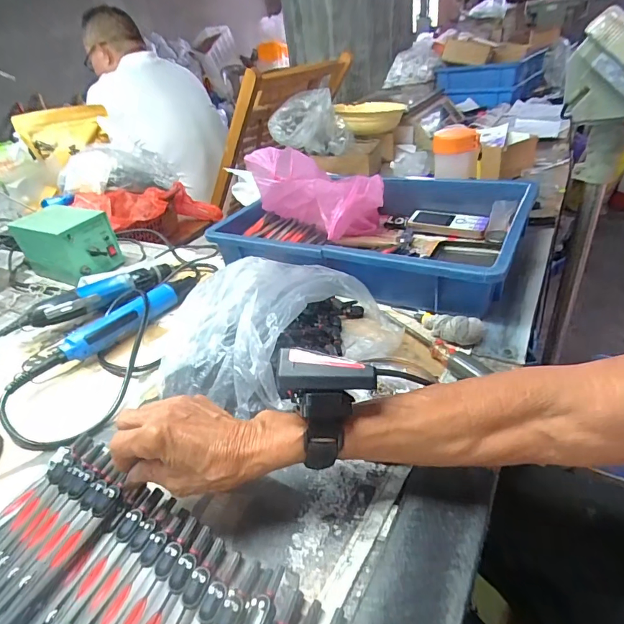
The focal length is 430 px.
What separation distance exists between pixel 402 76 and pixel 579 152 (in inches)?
37.25

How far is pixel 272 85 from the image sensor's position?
3.829ft

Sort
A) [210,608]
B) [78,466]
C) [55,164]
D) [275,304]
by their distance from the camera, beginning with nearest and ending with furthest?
[210,608], [78,466], [275,304], [55,164]

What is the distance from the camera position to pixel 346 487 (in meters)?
0.349

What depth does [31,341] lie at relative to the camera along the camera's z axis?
0.590 meters

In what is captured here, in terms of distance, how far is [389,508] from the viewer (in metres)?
0.328

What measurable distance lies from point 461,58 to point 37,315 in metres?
1.537

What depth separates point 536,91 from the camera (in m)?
1.423

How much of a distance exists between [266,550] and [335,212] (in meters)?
0.435

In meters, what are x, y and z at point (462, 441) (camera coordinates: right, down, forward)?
(0.101, 0.087, 0.286)

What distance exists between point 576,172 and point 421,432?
2.361 ft

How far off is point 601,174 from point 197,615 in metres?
0.878

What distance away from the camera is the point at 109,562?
30.3 centimetres

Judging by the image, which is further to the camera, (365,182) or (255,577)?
(365,182)

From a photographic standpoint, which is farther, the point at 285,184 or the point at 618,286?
the point at 618,286

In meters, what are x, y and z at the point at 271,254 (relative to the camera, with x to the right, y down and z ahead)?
(-0.057, -0.080, 0.596)

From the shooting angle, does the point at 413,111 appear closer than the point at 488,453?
No

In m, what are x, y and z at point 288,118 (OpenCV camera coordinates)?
(-0.053, -0.436, 0.958)

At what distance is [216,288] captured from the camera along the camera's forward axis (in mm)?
492

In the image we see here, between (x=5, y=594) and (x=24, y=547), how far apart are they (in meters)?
0.032

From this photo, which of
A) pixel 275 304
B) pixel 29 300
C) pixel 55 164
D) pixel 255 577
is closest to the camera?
pixel 255 577

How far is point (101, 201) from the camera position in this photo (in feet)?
2.949

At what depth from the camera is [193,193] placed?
5.239ft
